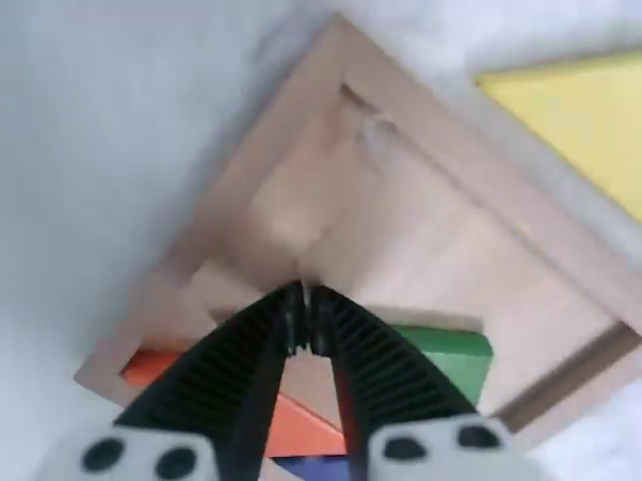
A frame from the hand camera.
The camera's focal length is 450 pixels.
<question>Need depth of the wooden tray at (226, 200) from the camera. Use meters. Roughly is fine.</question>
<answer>0.10 m</answer>
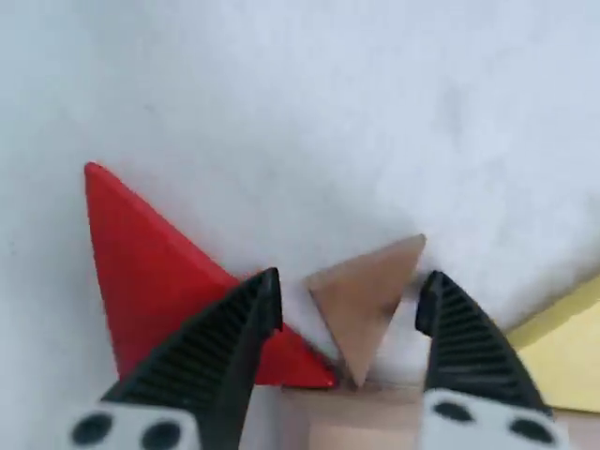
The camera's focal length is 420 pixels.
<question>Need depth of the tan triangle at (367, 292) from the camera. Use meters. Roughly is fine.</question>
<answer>0.12 m</answer>
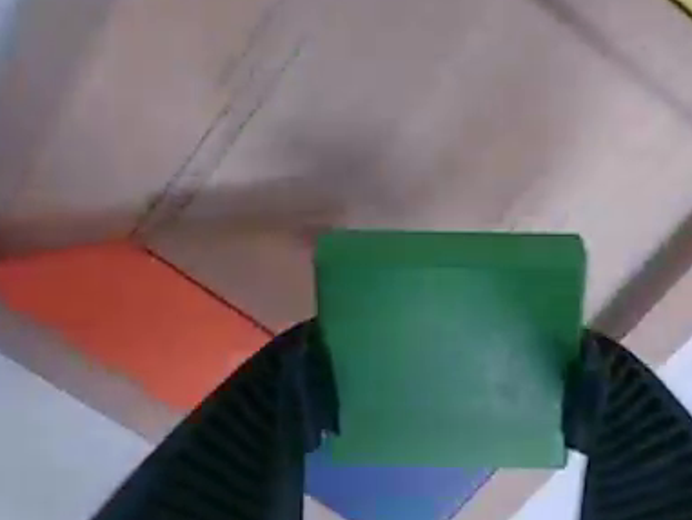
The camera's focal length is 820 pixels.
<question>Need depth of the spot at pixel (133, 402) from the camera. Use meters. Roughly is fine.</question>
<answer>0.16 m</answer>
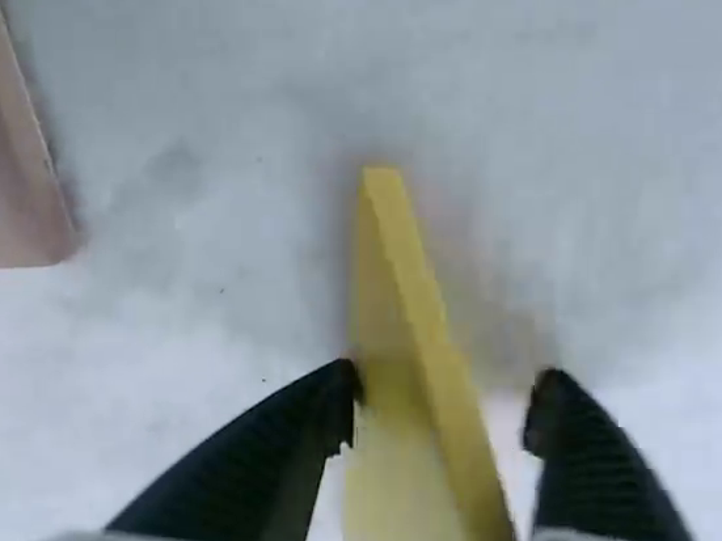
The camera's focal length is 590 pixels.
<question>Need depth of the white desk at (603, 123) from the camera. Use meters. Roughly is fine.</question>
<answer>0.09 m</answer>
